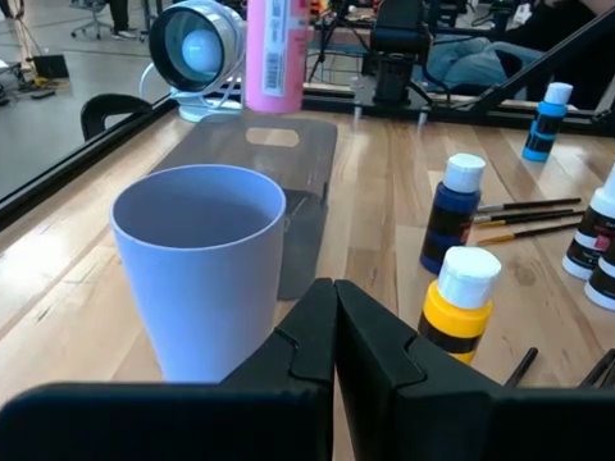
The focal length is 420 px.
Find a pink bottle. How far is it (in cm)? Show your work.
Position in the image: (276, 21)
Opposite edges: (246, 55), (304, 56)
Apparent span = √((304 − 246)² + (56 − 55)²) = 58 px
Real span ≈ 4.6 cm
Depth = focal length × real span ÷ apparent span = 420 × 4.6 ÷ 58 = 33.3 cm
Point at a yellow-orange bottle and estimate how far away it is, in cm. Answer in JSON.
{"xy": [458, 306], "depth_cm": 20.7}
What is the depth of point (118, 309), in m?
0.307
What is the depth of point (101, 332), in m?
0.287
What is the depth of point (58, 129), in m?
3.141
